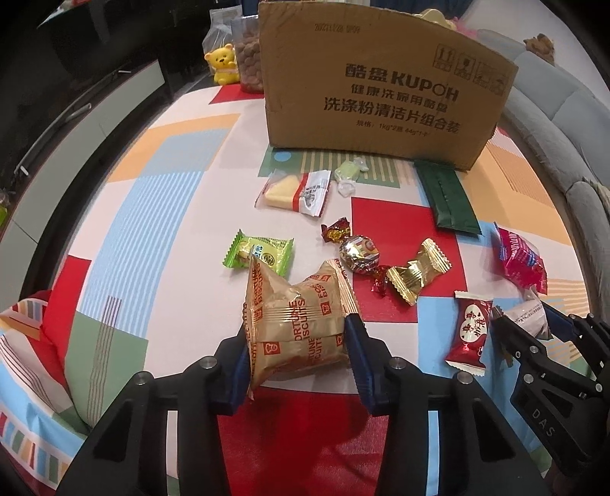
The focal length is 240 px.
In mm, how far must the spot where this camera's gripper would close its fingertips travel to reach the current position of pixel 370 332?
47

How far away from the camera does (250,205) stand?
0.191 m

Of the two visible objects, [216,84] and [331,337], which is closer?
[331,337]

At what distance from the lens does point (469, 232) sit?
17.6 cm

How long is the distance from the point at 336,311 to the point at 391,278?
6.1cm

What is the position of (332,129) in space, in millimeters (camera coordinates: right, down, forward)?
(28, -119, 192)

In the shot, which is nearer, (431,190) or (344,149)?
(431,190)

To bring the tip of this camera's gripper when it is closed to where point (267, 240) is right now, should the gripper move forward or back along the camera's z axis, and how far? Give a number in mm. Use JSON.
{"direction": "forward", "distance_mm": 31}

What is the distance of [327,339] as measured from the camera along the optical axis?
0.318ft

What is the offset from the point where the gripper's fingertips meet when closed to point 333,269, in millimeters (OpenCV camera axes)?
(18, -29, 0)

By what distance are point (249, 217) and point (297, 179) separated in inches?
2.02

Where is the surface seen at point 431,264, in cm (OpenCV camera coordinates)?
(9.5, 0.4, 15.3)

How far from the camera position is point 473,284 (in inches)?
6.04

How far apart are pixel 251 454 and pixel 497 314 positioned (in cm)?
19.7

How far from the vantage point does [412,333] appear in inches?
5.47

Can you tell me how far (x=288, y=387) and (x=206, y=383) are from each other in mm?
76

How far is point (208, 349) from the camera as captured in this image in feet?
0.449

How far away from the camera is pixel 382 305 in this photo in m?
0.149

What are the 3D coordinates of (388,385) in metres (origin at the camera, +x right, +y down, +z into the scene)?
(0.029, 0.042, 0.066)

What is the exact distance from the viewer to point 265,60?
130 millimetres

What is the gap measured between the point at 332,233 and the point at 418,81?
0.149m

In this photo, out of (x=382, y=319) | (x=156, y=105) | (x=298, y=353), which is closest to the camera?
(x=298, y=353)

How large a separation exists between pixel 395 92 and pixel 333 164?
0.094 m

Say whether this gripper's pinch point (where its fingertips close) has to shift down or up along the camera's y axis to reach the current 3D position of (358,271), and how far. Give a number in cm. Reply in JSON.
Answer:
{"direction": "up", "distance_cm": 2.7}

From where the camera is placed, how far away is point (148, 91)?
3.106 ft

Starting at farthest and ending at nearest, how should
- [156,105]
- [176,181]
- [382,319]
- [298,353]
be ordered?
[156,105] > [176,181] > [382,319] > [298,353]
